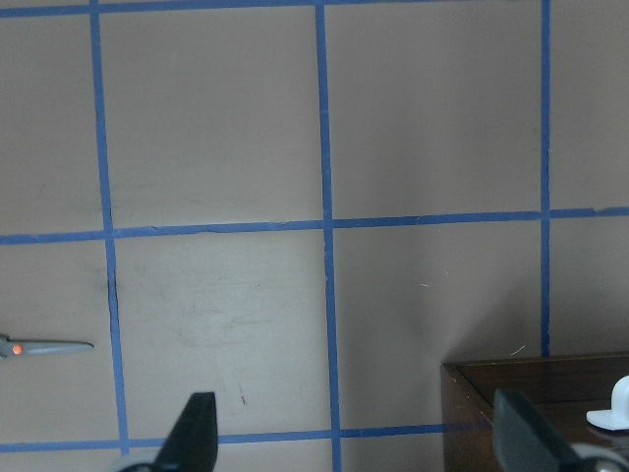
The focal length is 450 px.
What's the depth of the spot at pixel x=139, y=169 in this frame? In meters, please. Leave out the unit. 0.495
Report the depth value at the spot at pixel x=29, y=44. In meters, please. Leave out the unit. 0.485
From the camera, how far is the spot at pixel x=486, y=151? In meters, please. Leave out the unit. 0.498
What's the camera depth reading for the spot at pixel x=560, y=359? In meters, please. Leave out the unit. 0.498
Along the viewing direction, how far away is the spot at pixel x=67, y=295? In meters, please. Leave out the unit. 0.503
